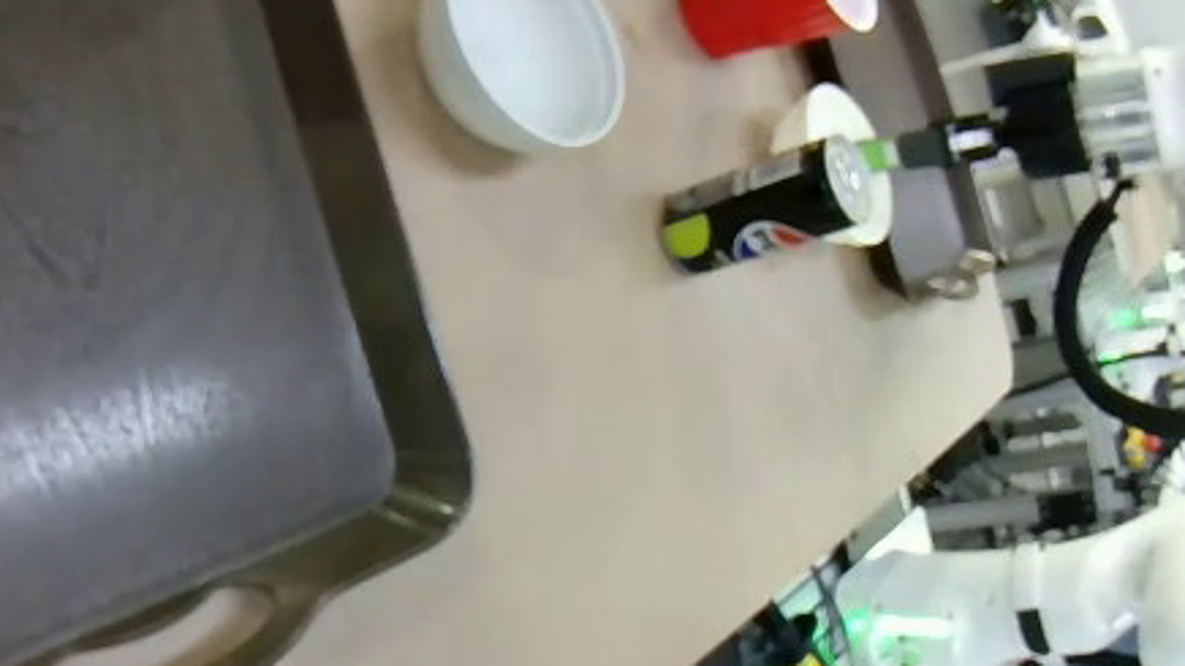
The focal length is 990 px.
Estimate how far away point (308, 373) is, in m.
0.371
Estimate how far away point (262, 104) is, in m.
0.366
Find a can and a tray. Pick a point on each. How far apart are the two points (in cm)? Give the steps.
Can: pixel (803, 194), depth ≈ 48.3 cm
Tray: pixel (50, 349), depth ≈ 29.5 cm
Gap across the image ≈ 31.4 cm
Depth gap = 48.3 − 29.5 = 18.8 cm
Distance = √(gap across the image² + depth gap²) = √(31.4² + 18.8²) = 36.6 cm
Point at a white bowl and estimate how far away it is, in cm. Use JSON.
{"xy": [520, 50], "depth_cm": 46.9}
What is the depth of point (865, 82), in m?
0.816
